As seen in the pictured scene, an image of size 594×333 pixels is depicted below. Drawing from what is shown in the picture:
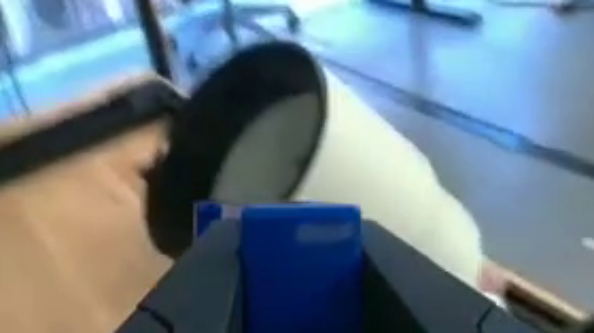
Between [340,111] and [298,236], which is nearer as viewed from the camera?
[298,236]

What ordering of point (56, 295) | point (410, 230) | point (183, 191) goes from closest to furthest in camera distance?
point (410, 230), point (183, 191), point (56, 295)

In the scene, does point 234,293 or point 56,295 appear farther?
point 56,295

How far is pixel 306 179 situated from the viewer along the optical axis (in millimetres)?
264

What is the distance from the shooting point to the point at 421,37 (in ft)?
10.357

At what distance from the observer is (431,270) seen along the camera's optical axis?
8.8cm

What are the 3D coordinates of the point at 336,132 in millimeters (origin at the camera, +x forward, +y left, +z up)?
(273, -15, 14)

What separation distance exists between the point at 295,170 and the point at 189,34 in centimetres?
312.1

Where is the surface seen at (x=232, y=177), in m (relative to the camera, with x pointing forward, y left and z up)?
(0.366, 0.035, -0.005)

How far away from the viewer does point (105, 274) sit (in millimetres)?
512

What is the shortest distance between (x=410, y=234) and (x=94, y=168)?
43.2 cm

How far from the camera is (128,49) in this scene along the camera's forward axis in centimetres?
356.0

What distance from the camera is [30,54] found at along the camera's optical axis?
3.454m

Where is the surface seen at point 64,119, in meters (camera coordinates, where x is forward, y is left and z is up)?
(0.742, 0.259, 0.052)

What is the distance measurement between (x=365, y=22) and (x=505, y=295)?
123.42 inches

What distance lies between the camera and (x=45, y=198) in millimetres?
624

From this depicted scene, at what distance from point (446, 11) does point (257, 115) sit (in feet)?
10.249

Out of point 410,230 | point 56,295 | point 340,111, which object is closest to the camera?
point 340,111

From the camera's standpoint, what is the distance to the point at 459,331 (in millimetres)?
71

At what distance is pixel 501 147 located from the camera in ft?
7.372

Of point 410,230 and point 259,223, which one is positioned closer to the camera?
point 259,223

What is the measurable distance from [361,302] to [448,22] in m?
3.343
